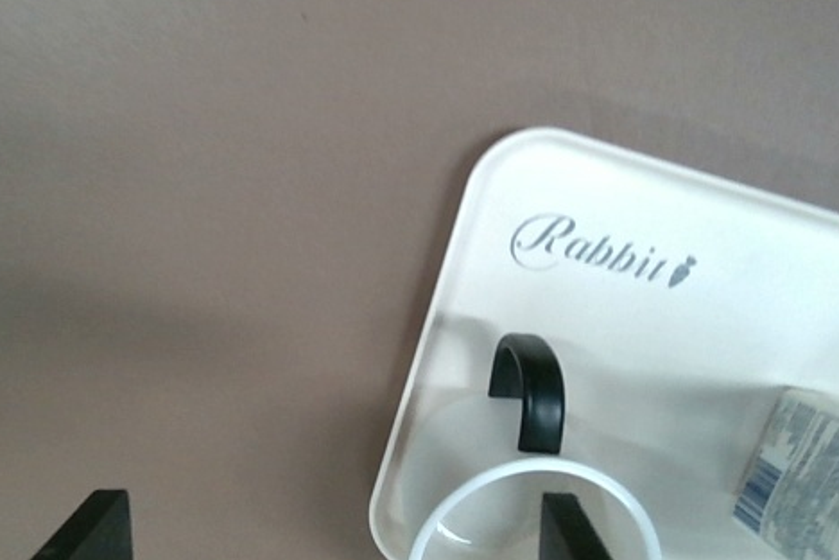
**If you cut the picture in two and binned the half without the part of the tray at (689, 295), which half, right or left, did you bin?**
Left

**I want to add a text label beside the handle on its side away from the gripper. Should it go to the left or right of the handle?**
Right

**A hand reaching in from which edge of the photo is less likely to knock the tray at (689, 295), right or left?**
Left

